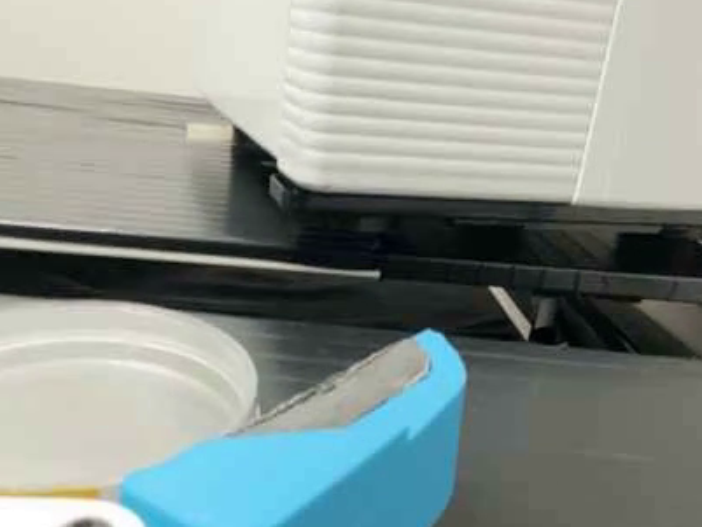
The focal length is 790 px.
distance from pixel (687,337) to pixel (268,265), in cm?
approximately 26.3 centimetres

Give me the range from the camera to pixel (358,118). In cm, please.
approximately 30.1 centimetres

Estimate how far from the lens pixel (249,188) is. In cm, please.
approximately 48.4 centimetres

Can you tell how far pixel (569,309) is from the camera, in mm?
approximately 624 millimetres

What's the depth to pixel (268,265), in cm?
approximately 38.1 centimetres

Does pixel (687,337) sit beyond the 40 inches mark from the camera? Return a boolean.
false

